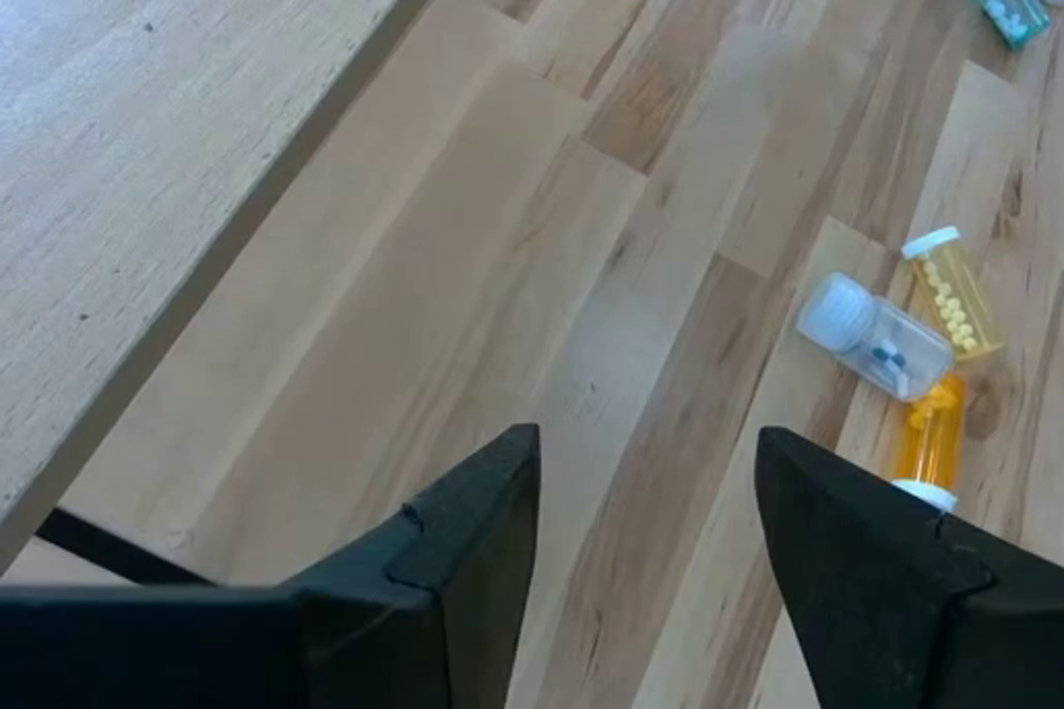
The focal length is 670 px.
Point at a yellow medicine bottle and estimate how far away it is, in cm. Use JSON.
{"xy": [936, 255], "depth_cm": 32.7}
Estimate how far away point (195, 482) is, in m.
0.254
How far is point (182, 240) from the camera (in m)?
0.129
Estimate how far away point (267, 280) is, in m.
0.277
